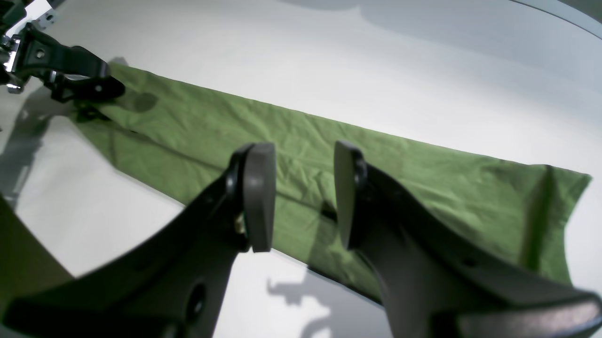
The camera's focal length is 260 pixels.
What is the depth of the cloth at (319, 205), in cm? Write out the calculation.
Physical size: about 18.7 cm
Edges: (306, 263), (339, 122)
Size in pixels = sqrt((339 - 306)^2 + (263 - 122)^2) = 145 px
Depth = focal length * physical size / size in pixels = 260 * 18.7 / 145 = 33.5 cm
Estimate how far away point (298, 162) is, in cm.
33.2
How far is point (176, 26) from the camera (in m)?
0.45
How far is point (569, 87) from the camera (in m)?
0.37
